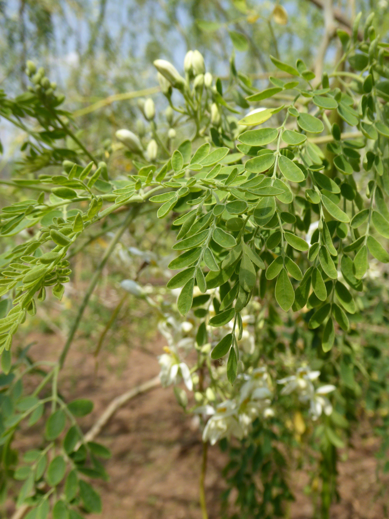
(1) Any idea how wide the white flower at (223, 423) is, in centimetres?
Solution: 2
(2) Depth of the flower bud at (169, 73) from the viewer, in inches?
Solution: 8
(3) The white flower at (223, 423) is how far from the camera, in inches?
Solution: 8
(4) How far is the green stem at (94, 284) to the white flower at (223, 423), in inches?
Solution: 3
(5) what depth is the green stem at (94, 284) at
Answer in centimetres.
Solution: 23
